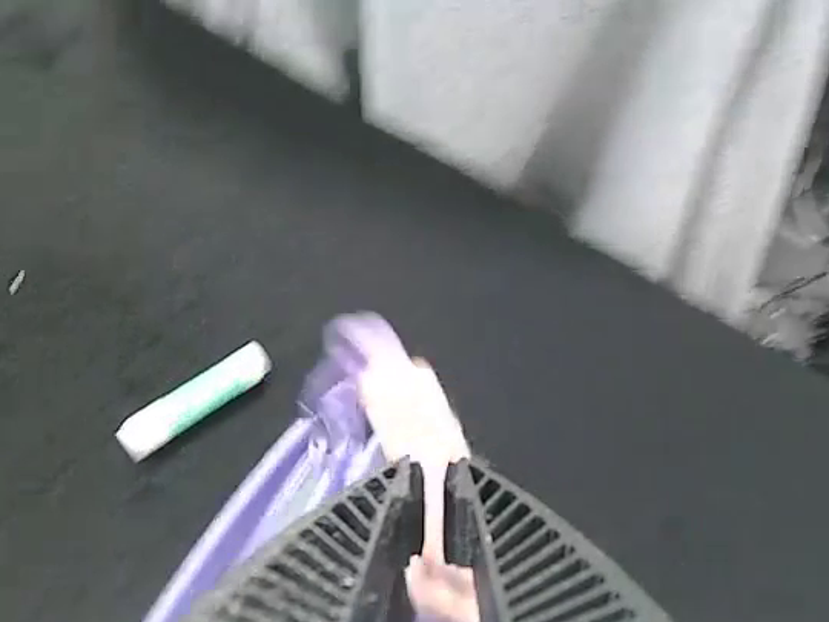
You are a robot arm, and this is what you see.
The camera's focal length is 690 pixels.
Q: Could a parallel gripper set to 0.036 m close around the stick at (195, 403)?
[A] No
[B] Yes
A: [B] Yes
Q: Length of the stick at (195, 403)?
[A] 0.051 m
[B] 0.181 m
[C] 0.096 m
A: [C] 0.096 m
